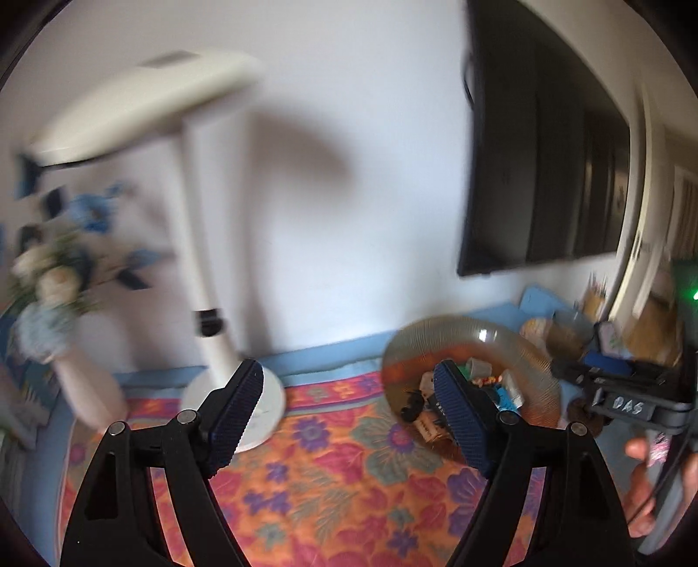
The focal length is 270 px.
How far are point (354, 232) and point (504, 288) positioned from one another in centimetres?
42.9

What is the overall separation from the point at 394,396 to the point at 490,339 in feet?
0.67

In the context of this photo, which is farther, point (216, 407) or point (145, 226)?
point (145, 226)

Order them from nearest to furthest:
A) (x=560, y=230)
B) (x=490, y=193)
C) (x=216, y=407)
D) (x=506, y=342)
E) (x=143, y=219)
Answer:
1. (x=216, y=407)
2. (x=143, y=219)
3. (x=490, y=193)
4. (x=506, y=342)
5. (x=560, y=230)

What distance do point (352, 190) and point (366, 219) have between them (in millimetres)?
51

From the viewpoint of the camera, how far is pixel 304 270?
40.4 cm

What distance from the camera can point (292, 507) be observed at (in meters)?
0.22

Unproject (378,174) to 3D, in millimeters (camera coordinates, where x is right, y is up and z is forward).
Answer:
(48, 171, 367)

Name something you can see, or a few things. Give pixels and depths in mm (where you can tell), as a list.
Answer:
- flower vase (66, 332)
- white desk lamp (196, 244): 254 mm
- cloth (314, 480): 252 mm

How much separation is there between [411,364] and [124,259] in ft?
1.47

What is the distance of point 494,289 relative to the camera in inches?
22.50

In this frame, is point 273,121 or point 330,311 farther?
point 330,311

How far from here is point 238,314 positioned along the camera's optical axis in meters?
0.40

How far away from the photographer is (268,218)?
35.0cm

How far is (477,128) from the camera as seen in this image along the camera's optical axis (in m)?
0.28

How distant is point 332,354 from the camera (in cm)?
45.1

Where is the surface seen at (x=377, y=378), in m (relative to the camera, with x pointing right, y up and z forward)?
(0.048, -0.134, 0.394)

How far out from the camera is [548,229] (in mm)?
408
